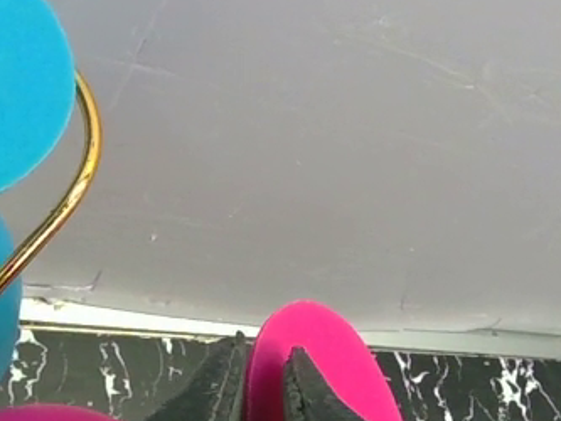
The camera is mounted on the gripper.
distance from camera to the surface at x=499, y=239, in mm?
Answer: 516
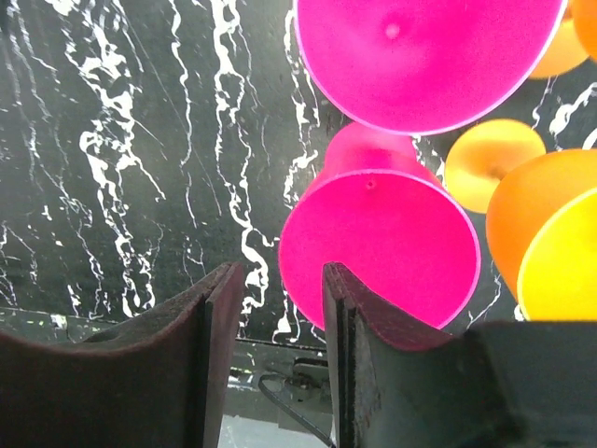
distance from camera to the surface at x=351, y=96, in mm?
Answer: 138
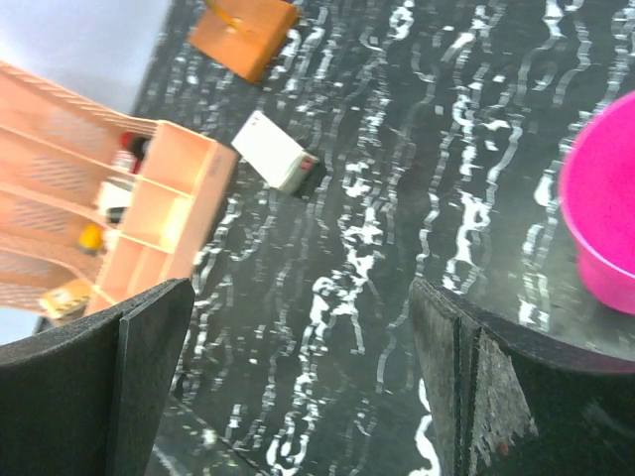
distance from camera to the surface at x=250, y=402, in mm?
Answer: 436
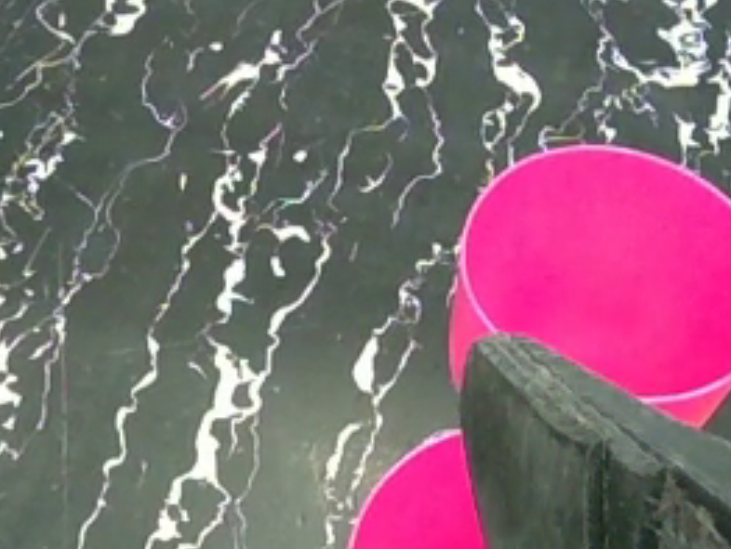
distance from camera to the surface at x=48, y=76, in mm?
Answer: 564
